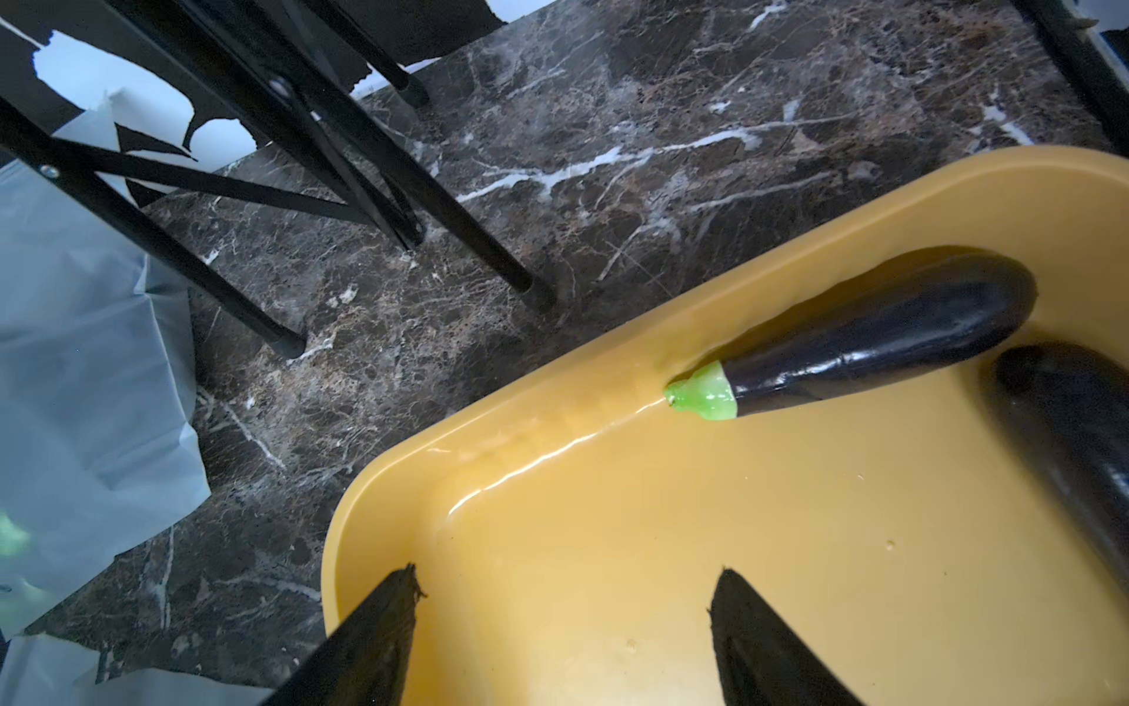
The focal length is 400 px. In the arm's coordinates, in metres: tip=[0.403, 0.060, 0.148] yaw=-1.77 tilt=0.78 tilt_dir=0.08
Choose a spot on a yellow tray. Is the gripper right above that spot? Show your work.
Yellow tray: pixel (611, 550)
Going straight down, the gripper lands at: (622, 530)
Offset right in the picture ~ -0.006 m
Offset up in the picture ~ -0.009 m
Picture right, in the arm's axes = (cos(yaw), sin(yaw)) = (cos(-1.77), sin(-1.77)) = (-0.198, -0.980)
Picture up, in the arm's axes = (-sin(yaw), cos(yaw)) = (0.980, -0.198)
Move = offset right * picture right + offset up * picture up = -0.006 * (-0.198, -0.980) + (-0.009) * (0.980, -0.198) = (-0.008, 0.008) m
New position = tip + move = (0.403, 0.060) + (-0.008, 0.008) = (0.395, 0.068) m
Distance to move = sqrt((-0.008)**2 + 0.008**2) = 0.011 m
Lined up (within 0.02 m)? 0.011 < 0.02, so yes
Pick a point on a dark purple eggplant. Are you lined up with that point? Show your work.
Dark purple eggplant: pixel (867, 338)
Going straight down, the gripper lands at: (622, 530)
Offset right in the picture ~ 0.116 m
Offset up in the picture ~ 0.083 m
Picture right, in the arm's axes = (cos(yaw), sin(yaw)) = (cos(-1.77), sin(-1.77)) = (-0.198, -0.980)
Picture up, in the arm's axes = (-sin(yaw), cos(yaw)) = (0.980, -0.198)
Move = offset right * picture right + offset up * picture up = 0.116 * (-0.198, -0.980) + 0.083 * (0.980, -0.198) = (0.058, -0.130) m
New position = tip + move = (0.403, 0.060) + (0.058, -0.130) = (0.461, -0.070) m
Distance to move = sqrt(0.058**2 + (-0.130)**2) = 0.142 m
Lined up (within 0.02 m)? 0.142 >= 0.02, so no
